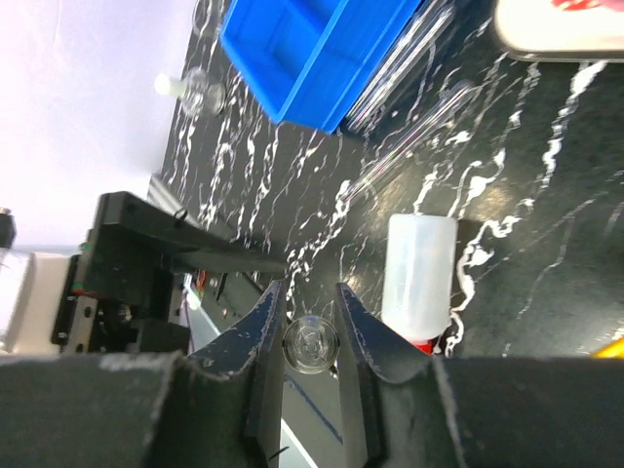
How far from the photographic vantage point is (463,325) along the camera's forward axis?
0.342 m

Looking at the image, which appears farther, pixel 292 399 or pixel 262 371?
pixel 292 399

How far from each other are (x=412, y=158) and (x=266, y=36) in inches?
11.55

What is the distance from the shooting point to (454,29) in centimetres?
35.1

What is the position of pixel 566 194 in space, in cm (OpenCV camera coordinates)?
(18.9, -3.3, 28.5)

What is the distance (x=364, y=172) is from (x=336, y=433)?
307mm

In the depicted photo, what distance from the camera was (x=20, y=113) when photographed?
0.689m

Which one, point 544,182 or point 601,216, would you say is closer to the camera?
point 601,216

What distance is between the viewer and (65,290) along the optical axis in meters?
0.205

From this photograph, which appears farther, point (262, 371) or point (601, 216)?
point (601, 216)

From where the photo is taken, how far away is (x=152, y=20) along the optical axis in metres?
0.733

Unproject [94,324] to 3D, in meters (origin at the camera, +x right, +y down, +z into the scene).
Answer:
(-0.127, 0.049, 0.216)

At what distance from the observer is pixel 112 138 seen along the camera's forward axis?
799 mm

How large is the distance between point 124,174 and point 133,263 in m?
0.711

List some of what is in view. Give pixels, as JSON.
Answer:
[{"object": "thin clear tube", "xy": [312, 342]}]

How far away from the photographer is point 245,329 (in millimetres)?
94

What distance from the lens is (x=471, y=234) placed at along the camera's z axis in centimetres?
33.9
